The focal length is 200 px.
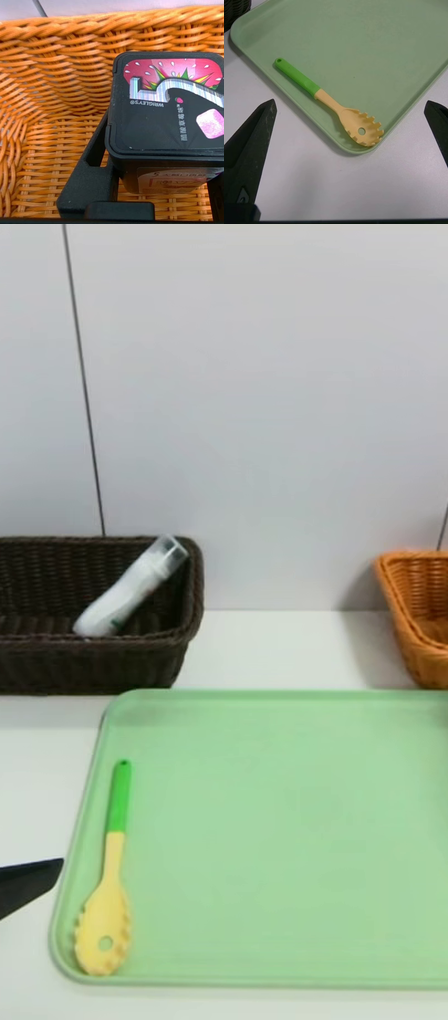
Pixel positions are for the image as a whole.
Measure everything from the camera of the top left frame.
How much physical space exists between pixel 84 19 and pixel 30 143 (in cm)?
12.2

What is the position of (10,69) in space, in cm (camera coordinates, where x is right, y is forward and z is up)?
(-7.2, 15.6, 3.1)

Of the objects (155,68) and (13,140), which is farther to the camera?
(13,140)

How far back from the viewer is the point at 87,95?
0.175 m

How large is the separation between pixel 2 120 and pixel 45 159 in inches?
1.86

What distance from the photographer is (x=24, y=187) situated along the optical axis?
17.9 cm

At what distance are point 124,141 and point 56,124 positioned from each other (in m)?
0.147

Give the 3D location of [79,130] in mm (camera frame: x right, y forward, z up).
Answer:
(-29, 192, -17)

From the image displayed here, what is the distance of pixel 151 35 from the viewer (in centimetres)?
12.3

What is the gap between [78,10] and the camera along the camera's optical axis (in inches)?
5.01

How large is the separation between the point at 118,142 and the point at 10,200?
0.152 metres

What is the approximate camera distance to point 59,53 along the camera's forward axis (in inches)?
5.53

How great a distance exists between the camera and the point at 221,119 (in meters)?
0.060

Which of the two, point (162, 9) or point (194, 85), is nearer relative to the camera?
point (194, 85)

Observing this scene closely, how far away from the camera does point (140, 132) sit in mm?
62

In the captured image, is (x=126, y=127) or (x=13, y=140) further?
(x=13, y=140)

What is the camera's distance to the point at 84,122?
0.636 ft
